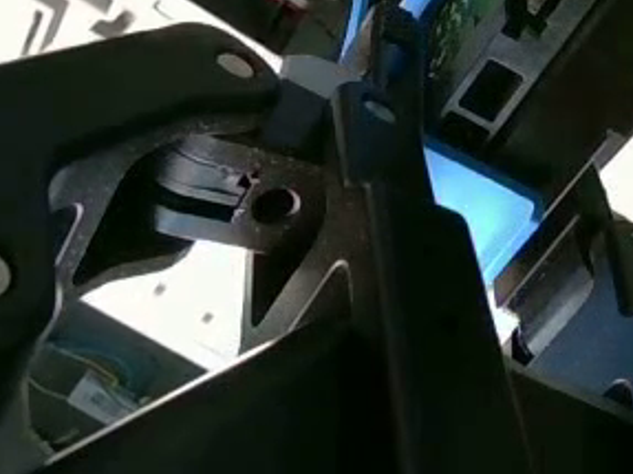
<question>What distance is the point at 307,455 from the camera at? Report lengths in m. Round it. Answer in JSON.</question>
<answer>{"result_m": 0.07}</answer>
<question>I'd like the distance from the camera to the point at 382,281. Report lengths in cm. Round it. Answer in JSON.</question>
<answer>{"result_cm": 9}</answer>
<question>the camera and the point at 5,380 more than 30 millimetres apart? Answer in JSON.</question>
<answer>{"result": true}</answer>
